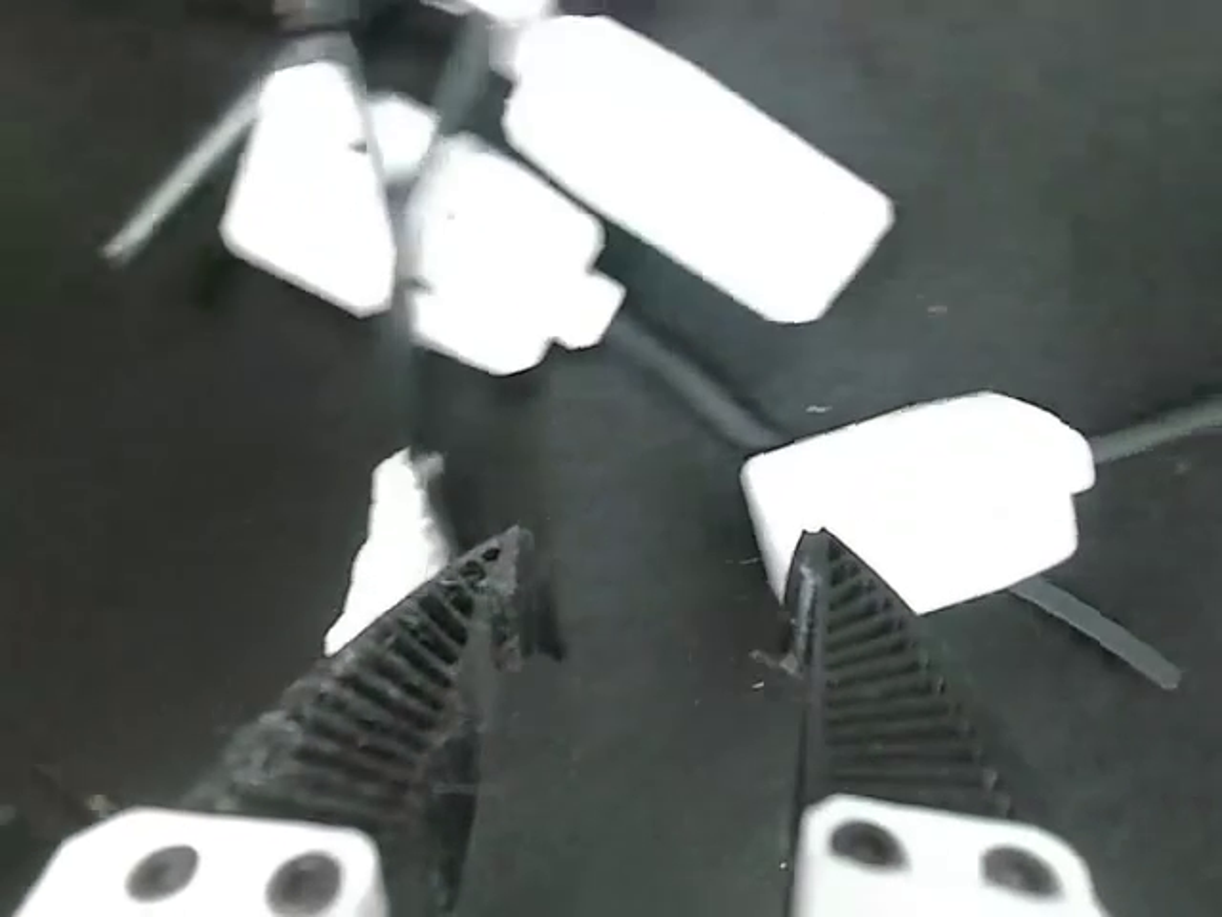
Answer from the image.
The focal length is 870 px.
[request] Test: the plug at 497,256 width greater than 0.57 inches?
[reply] Yes
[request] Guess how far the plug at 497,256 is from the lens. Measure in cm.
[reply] Somewhere near 13.3 centimeters.
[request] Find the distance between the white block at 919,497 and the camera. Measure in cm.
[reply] That's 14.1 centimeters.
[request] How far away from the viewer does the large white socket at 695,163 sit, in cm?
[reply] Approximately 12.3 centimeters.
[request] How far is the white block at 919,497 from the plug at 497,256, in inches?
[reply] Looks like 3.0 inches.
